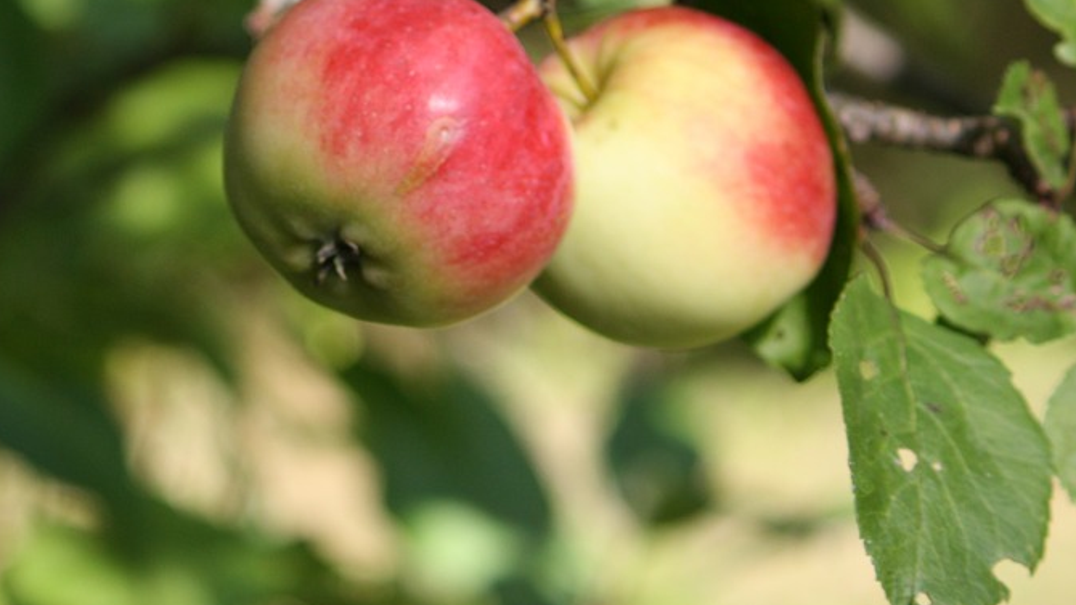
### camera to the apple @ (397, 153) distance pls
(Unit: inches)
15.5

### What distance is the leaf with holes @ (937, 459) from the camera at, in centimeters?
38.9

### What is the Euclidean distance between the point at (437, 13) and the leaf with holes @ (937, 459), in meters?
0.111

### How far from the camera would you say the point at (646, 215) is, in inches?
16.7

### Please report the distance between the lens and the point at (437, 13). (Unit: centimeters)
40.2

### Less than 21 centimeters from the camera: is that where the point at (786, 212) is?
No.

